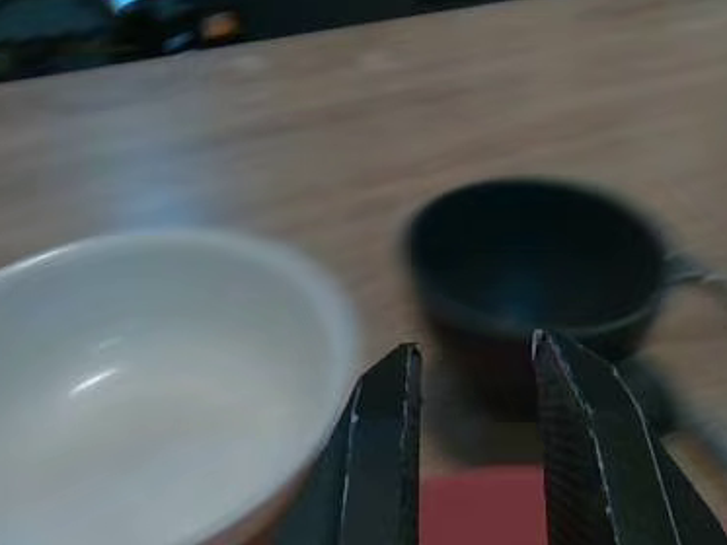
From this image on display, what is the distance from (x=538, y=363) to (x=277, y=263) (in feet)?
0.68

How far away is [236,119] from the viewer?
48.4cm

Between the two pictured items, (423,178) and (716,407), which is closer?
(716,407)

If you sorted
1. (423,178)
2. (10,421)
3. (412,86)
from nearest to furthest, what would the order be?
(10,421) < (423,178) < (412,86)

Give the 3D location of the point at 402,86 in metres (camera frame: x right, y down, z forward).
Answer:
(0.026, -0.121, 0.513)

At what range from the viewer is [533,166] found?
0.42 metres

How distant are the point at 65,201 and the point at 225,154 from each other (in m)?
0.09

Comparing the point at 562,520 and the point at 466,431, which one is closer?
the point at 562,520

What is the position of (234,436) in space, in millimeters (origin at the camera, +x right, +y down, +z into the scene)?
(-43, 56, 272)

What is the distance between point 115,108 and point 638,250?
0.35m

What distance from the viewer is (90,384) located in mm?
289

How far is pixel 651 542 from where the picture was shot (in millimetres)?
68

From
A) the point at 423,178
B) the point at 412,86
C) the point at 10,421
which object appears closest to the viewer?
the point at 10,421

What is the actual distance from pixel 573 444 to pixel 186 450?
209 mm

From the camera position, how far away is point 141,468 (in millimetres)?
266

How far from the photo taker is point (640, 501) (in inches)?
2.81

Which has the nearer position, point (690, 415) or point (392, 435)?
point (392, 435)

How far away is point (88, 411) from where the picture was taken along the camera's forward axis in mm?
281

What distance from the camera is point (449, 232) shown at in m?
0.30

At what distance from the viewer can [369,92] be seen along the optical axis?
506 millimetres

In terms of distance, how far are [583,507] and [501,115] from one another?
1.368ft

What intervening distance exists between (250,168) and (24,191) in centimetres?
12.0

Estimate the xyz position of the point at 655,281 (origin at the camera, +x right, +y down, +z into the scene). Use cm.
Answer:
(10.9, 0.3, 28.8)
